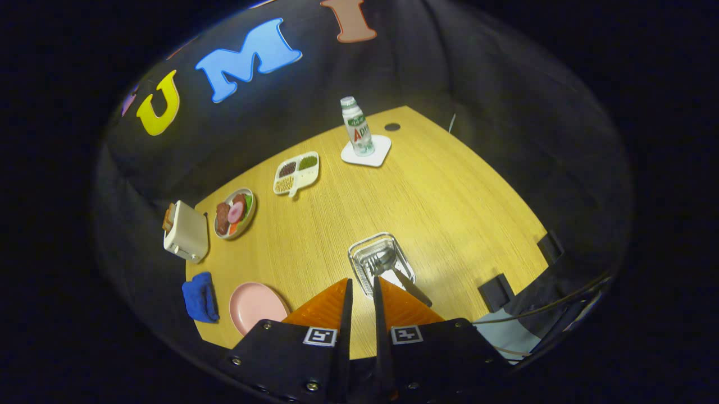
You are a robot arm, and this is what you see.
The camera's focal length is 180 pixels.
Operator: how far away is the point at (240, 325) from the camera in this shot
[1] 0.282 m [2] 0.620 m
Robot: [1]
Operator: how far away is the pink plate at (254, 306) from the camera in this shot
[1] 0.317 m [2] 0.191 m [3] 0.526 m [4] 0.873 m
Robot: [1]
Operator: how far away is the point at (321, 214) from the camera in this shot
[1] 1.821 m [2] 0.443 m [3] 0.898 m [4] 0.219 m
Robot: [2]
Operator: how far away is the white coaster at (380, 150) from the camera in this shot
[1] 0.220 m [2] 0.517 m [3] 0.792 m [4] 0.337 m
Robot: [2]
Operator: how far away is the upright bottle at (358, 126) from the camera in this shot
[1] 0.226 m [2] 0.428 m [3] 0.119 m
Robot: [2]
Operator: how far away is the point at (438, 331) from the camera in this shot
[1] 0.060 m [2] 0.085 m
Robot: [1]
